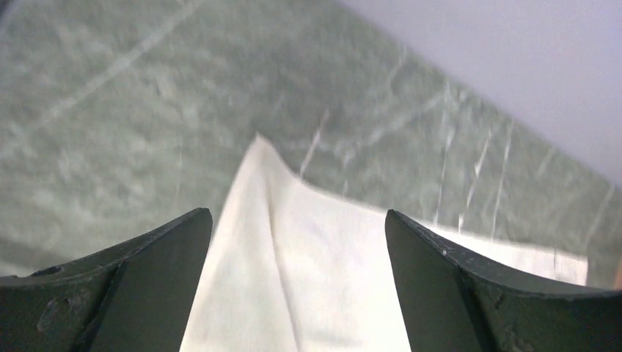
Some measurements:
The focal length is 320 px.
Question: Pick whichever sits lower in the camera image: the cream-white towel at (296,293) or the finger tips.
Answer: the cream-white towel at (296,293)

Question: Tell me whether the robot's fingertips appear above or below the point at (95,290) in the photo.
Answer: above

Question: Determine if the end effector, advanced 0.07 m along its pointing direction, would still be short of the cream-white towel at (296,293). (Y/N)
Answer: N

